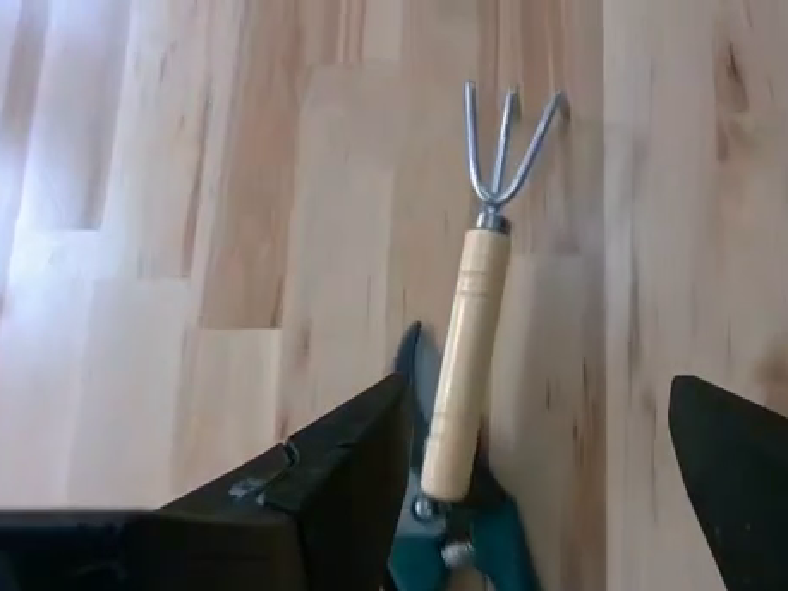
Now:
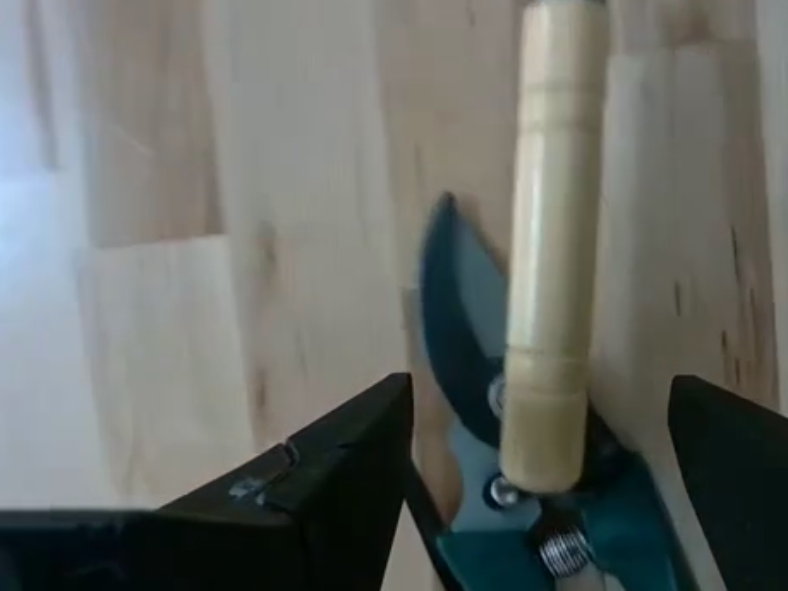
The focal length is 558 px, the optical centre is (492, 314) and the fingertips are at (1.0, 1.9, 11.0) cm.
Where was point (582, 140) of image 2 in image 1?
[486, 303]
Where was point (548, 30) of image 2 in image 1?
[474, 247]
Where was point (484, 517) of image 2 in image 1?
[412, 527]
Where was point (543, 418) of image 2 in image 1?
[447, 454]
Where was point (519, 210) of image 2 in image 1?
[449, 336]
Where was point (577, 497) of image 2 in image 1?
[468, 514]
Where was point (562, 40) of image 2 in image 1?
[480, 250]
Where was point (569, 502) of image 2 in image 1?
[463, 518]
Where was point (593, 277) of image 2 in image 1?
[487, 380]
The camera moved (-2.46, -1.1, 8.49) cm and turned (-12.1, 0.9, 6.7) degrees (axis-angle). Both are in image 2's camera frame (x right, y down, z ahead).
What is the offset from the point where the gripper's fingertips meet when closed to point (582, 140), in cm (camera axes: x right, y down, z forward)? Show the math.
In image 1: (486, 303)
Lens distortion: small
Without the rotation = (486, 303) rotated by (12.1, -0.9, -6.7) degrees = (469, 184)
Disparity in x = 469 − 582 = -113 px
Pixels from centre = 469 − 492 = -23 px
Depth = (focal length × move right − pixels from centre × move ahead) / disparity = (558 × (-2.46) − (-23) × 8.49) / (-113) = (-1372.68 − (-195.27)) / (-113) = -1177.41 / (-113) = 10.4 cm
Right of the camera = (x − centre x) × depth / focal length = (582 − 492) × 10.4 / 558 = 1.7 cm
Down from the camera = (y − centre y) × depth / focal length = (140 − 314) × 10.4 / 558 = -3.2 cm
Offset = (right, down, depth) − fingertips = (1.7, -3.2, 10.4) − (1.0, 1.9, 11.0) = (0.7, -5.1, -0.6) cm
Between the fingers? no
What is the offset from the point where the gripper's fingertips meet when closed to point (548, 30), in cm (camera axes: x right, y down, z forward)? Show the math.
In image 1: (474, 247)
Lens distortion: small
Without the rotation = (474, 247) rotated by (12.1, -0.9, -6.7) degrees = (449, 126)
Disparity in x = 449 − 548 = -99 px
Pixels from centre = 449 − 492 = -43 px
Depth = (focal length × move right − pixels from centre × move ahead) / disparity = (558 × (-2.46) − (-43) × 8.49) / (-99) = (-1372.68 − (-365.07)) / (-99) = -1007.61 / (-99) = 10.2 cm
Right of the camera = (x − centre x) × depth / focal length = (548 − 492) × 10.2 / 558 = 1.0 cm
Down from the camera = (y − centre y) × depth / focal length = (30 − 314) × 10.2 / 558 = -5.2 cm
Offset = (right, down, depth) − fingertips = (1.0, -5.2, 10.2) − (1.0, 1.9, 11.0) = (0.0, -7.1, -0.8) cm
Between the fingers? no
